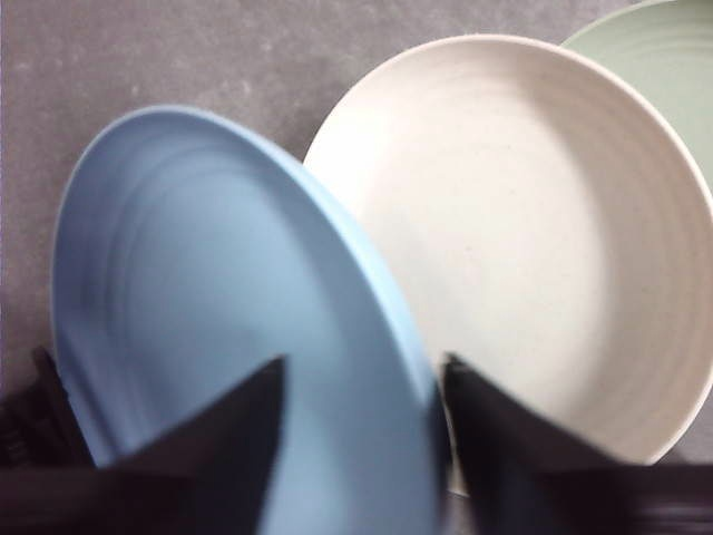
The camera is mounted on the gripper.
Q: What two moves in the plane normal to the approach direction would put the TCP in line with the pale green plate @ [657, 44]?
A: 171 millimeters right, 91 millimeters up.
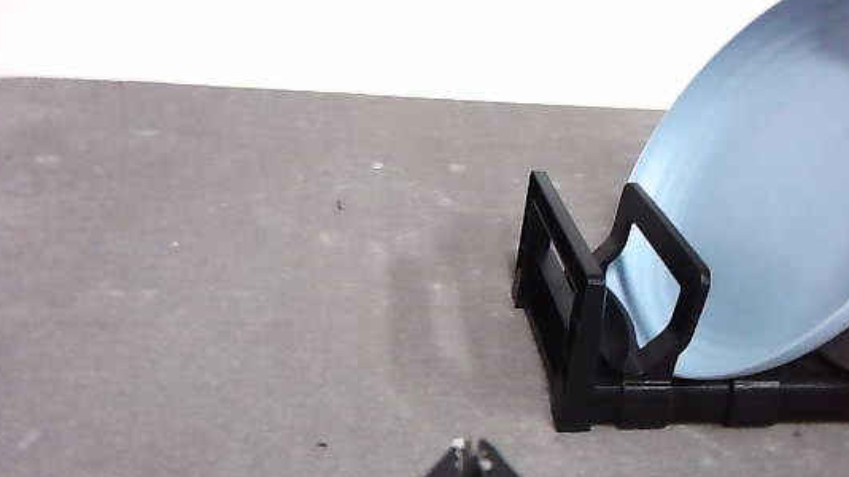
Q: What two moves in the plane normal to the approach direction would put the TCP in line with the plate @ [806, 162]?
A: 160 millimeters right, 20 millimeters up.
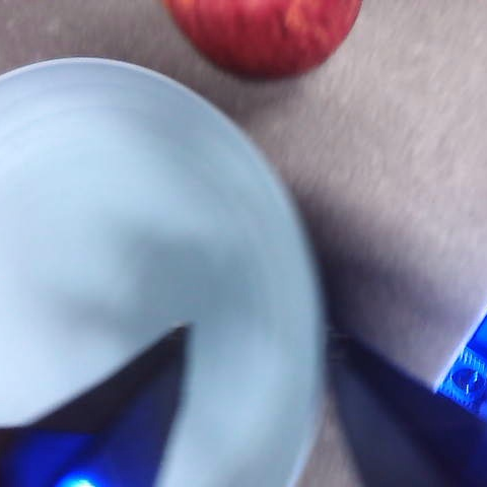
Q: What two moves in the plane normal to the approach direction would put the TCP in line with the plate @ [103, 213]?
A: 65 millimeters left, 15 millimeters up.
